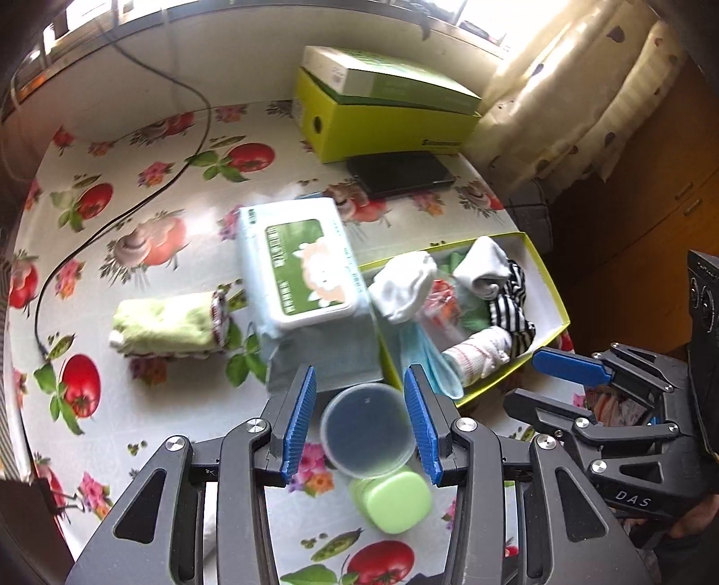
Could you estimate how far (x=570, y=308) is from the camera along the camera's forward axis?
33.24 inches

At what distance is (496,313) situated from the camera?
26.5 centimetres

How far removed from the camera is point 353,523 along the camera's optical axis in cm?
19.4

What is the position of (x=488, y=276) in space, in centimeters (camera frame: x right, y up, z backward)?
(13.4, 2.7, -26.1)

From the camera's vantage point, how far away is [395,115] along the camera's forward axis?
30.7 centimetres

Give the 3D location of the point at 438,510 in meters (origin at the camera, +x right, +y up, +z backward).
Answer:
(0.083, -0.212, -0.213)

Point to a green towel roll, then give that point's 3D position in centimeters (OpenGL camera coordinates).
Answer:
(169,322), at (-15.5, -1.7, -18.9)

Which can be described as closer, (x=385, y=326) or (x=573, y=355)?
(x=573, y=355)

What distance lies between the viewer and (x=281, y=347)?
190 millimetres

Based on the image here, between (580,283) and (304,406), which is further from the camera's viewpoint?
(580,283)

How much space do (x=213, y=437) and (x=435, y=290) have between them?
254 millimetres

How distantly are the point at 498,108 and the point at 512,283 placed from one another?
351mm

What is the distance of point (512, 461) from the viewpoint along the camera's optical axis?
0.212 ft

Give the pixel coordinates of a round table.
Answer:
(135, 135)

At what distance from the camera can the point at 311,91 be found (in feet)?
0.95

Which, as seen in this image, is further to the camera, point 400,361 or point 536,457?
point 400,361

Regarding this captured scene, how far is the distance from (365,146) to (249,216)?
0.721 feet

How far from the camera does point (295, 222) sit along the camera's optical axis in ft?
0.72

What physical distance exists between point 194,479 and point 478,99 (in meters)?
0.52
